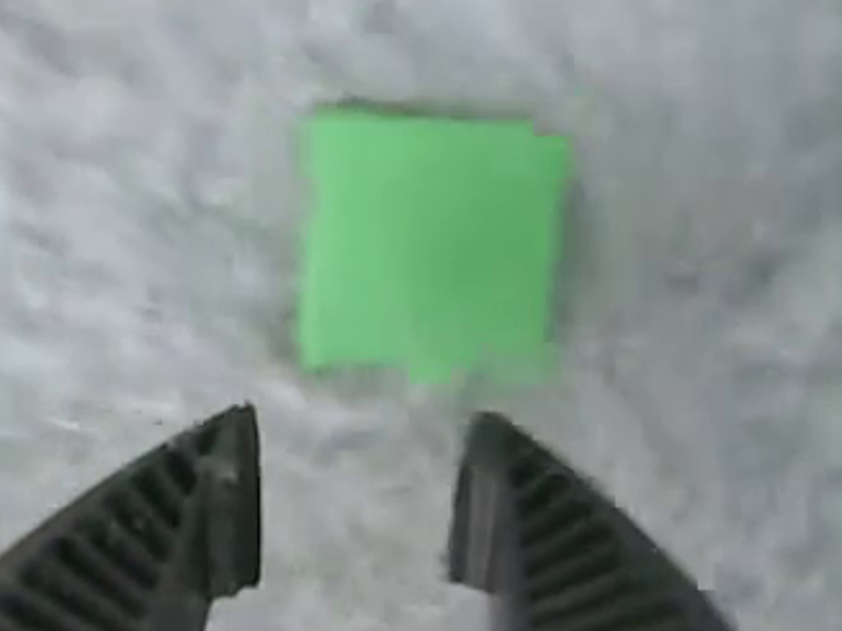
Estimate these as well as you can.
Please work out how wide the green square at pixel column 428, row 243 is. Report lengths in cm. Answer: The true width of the green square at pixel column 428, row 243 is 3.7 centimeters.
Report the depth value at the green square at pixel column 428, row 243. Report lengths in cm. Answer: The green square at pixel column 428, row 243 sits 16.6 centimeters from the camera.
